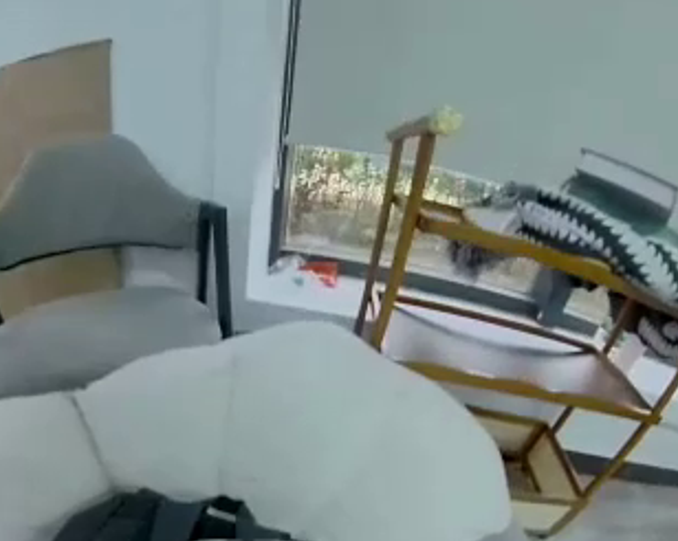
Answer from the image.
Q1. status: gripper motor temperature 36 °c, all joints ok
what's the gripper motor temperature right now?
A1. 36 °c

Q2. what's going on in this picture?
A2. it's a tilted view of a room with a grey chair, a big white cushioned piece in front, and a wooden rack with some black and white patterned stuff on it by a window with its blind partly down.

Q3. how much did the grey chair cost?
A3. can't tell from the photo

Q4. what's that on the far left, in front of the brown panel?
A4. it's a grey padded chair with dark arms.

Q5. What's the depth to the wooden rack at <520, 324>? Reply in plain English.
A5. Approximately 88.7 cm.

